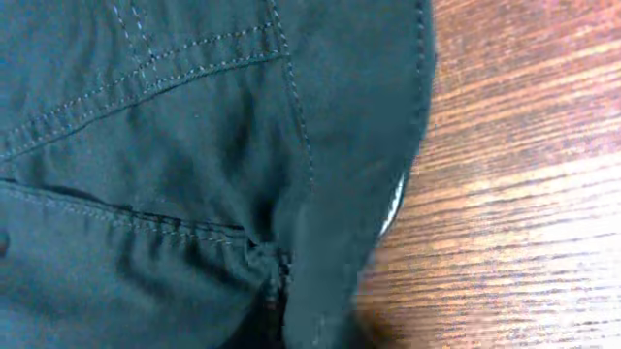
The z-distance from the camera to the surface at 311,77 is 11.1cm.
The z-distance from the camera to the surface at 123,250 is 13.7cm.
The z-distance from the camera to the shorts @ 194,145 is 12.8cm.
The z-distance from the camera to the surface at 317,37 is 11.2cm.
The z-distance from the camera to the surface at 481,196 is 8.8cm.
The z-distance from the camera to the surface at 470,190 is 9.0cm.
